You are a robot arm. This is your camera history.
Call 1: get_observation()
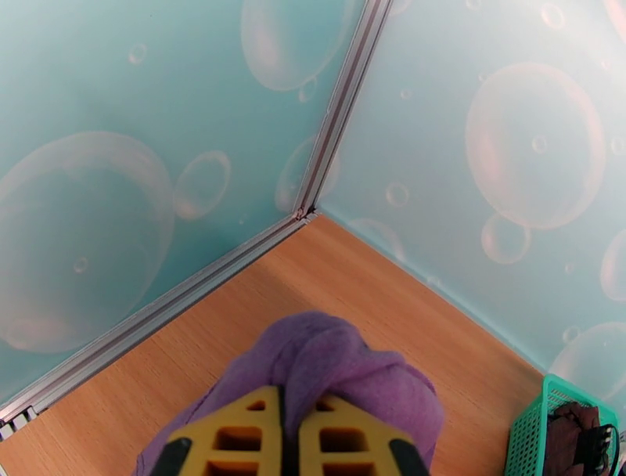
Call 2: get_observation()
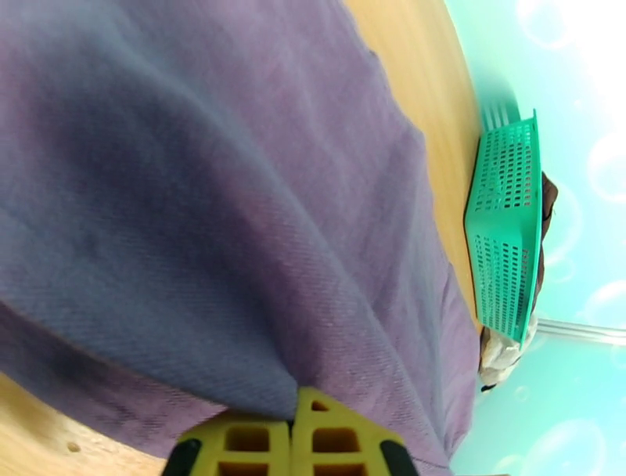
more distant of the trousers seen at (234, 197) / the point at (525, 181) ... The point at (525, 181)
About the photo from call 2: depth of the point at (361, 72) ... 178 mm
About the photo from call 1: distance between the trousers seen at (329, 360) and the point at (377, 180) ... 578 mm
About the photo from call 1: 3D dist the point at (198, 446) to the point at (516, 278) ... 643 mm
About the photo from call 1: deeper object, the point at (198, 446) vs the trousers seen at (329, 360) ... The trousers seen at (329, 360)
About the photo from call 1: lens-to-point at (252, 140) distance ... 450 mm
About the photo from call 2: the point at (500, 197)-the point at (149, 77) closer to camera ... The point at (149, 77)
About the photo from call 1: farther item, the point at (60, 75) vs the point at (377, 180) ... The point at (377, 180)
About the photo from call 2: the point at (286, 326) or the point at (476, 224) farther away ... The point at (476, 224)
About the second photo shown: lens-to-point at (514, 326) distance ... 439 mm
